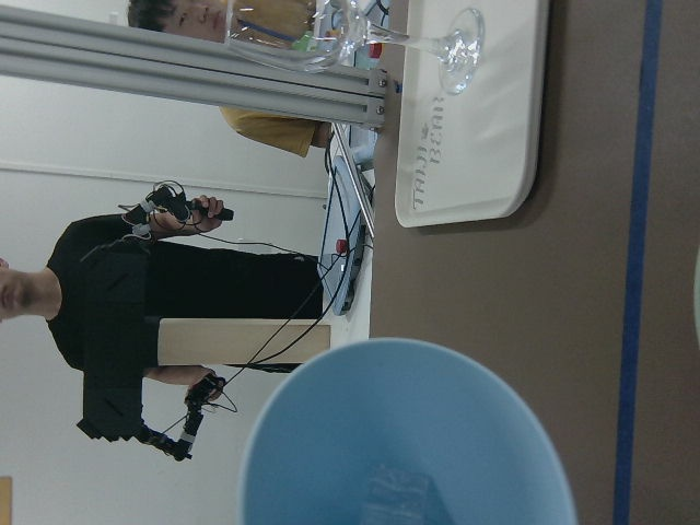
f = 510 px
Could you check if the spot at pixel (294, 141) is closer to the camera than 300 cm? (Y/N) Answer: Y
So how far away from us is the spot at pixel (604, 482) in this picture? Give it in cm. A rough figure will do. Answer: 26 cm
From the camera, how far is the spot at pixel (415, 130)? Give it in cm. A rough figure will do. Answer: 51 cm
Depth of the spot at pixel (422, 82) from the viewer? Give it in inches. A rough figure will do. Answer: 20 in
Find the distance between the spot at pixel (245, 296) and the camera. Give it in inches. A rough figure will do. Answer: 60 in
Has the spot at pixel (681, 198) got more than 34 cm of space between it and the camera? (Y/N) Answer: N
